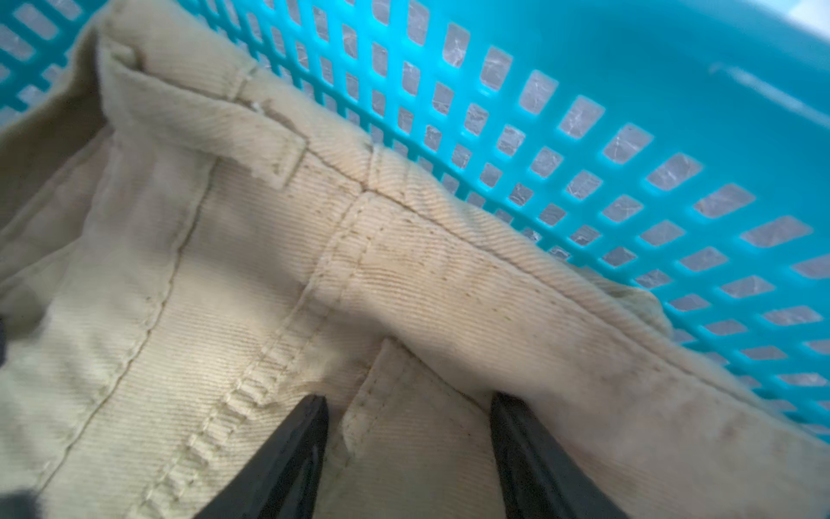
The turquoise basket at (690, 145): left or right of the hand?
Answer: Right, as far as I can tell.
